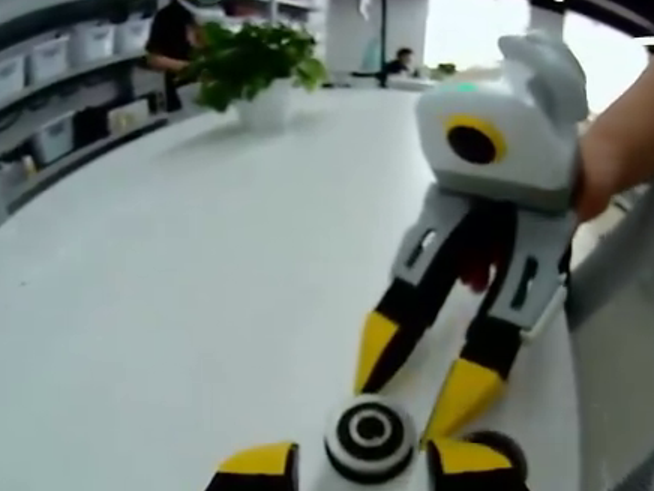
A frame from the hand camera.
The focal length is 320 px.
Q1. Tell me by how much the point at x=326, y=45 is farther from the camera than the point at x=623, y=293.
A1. 3.805 metres.

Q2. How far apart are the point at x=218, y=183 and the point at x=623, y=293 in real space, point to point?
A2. 0.504 metres.

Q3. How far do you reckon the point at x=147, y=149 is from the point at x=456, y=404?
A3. 0.933 metres.

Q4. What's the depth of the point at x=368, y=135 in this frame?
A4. 0.657 metres.

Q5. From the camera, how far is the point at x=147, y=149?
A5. 0.773 metres.

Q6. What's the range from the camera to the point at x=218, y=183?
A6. 0.452 metres.

